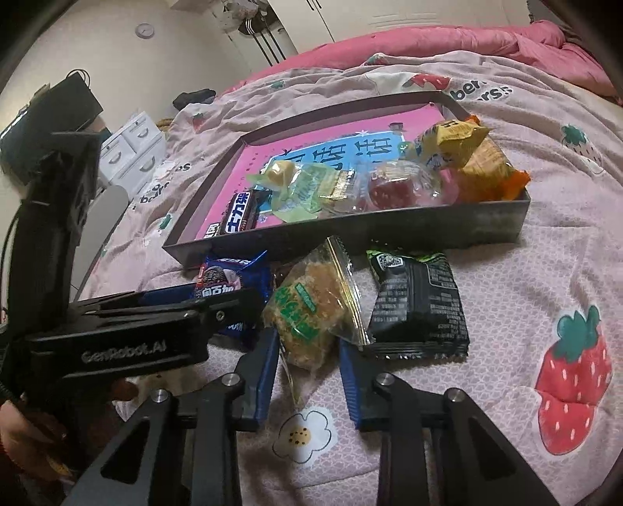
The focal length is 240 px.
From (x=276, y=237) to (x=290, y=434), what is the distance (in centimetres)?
12.1

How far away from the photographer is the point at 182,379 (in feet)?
0.496

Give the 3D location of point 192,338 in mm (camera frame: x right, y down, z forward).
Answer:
(-44, 25, 80)

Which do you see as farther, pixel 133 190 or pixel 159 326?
pixel 133 190

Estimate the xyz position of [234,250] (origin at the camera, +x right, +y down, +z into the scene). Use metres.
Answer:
(-0.058, -0.017, 0.180)

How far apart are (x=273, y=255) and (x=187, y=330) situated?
102 mm

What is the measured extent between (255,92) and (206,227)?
503 mm

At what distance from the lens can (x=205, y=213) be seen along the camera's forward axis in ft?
0.853

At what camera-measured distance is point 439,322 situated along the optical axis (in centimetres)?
9.7

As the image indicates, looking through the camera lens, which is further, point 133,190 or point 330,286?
point 133,190

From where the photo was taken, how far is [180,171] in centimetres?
39.6

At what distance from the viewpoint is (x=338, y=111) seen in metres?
0.268

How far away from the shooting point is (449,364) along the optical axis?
0.093 meters

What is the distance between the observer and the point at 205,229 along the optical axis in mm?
246

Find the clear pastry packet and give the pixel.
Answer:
[312, 311]

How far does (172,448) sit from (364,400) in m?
0.066

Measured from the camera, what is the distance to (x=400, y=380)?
7.5 centimetres

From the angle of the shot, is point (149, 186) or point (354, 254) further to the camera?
point (149, 186)
